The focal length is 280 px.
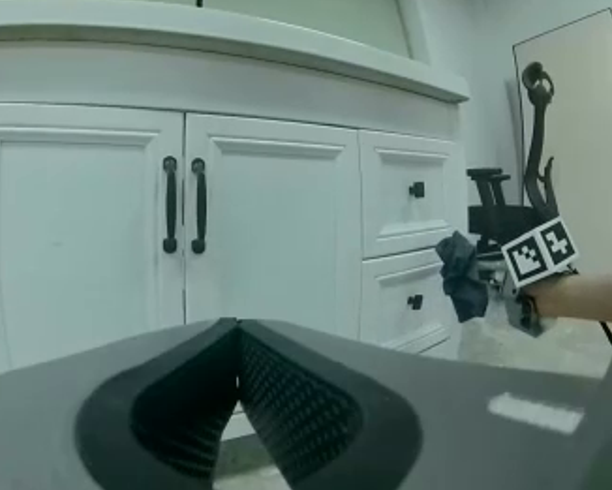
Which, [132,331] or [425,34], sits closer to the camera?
[132,331]

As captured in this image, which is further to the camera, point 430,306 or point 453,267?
point 430,306

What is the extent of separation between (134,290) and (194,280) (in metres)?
0.077

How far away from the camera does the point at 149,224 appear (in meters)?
0.309

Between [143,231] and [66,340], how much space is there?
17.4cm

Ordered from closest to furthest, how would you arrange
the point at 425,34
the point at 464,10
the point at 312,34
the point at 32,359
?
the point at 32,359
the point at 312,34
the point at 425,34
the point at 464,10

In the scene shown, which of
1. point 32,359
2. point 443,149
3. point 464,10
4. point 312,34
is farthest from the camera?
point 464,10

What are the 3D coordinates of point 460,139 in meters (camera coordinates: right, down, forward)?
(0.371, -0.226, 0.623)

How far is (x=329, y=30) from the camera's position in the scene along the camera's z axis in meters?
1.672

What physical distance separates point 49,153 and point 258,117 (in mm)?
281

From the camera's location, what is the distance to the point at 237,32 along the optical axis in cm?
29.8

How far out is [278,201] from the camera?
1.316ft

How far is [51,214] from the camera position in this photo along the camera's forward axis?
24.4cm

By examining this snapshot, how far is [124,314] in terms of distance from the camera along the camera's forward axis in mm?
308

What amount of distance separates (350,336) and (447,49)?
8.643 feet

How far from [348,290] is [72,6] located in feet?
1.875

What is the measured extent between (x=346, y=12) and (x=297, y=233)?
7.135 ft

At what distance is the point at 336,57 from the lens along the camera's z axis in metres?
0.384

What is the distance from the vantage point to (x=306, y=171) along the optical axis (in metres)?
0.420

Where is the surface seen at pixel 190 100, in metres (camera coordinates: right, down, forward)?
(-0.144, -0.185, 0.310)

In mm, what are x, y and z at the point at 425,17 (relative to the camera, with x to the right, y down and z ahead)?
(1117, -1791, 1904)

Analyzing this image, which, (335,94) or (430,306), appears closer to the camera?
(335,94)

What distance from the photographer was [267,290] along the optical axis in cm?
40.8
